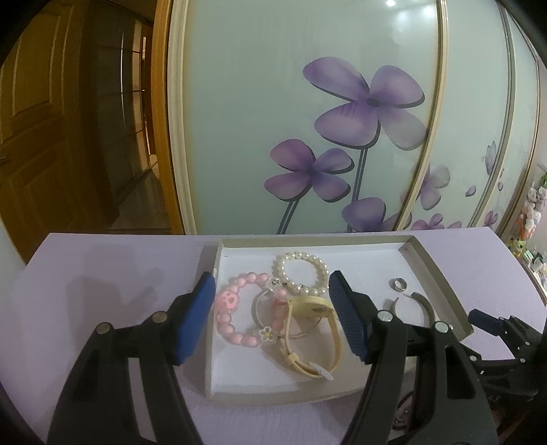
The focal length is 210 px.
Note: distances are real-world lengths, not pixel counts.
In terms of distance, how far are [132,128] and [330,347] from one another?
2535 mm

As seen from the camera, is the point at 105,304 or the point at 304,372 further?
the point at 105,304

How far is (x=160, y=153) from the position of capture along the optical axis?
1.614 feet

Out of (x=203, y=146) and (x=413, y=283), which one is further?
(x=203, y=146)

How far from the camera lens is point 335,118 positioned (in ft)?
1.696

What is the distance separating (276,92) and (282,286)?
0.467m

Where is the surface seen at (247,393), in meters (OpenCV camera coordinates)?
(-0.021, 0.143, 0.133)

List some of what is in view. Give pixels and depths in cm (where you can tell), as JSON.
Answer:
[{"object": "lilac tabletop", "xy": [103, 267], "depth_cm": 22.0}, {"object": "small silver ring", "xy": [398, 284]}, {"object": "yellow strap watch", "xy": [313, 337], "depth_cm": 18.3}, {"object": "shallow white tray", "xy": [434, 270], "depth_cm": 23.2}, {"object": "silver cuff bangle", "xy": [424, 303]}, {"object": "pink bead bracelet", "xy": [227, 317]}]

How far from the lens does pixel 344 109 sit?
0.500 meters

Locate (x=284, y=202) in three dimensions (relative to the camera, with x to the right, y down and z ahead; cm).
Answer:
(3.9, -6.7, 66.8)

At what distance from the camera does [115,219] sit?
150.4cm

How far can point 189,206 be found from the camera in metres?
0.620

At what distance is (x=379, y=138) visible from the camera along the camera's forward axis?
21.99 inches

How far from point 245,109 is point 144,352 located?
0.548 metres

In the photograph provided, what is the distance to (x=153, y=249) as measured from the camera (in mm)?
262

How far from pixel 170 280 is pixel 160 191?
2051mm

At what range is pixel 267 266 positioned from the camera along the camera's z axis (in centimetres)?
25.1

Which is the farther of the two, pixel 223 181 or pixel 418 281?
pixel 223 181
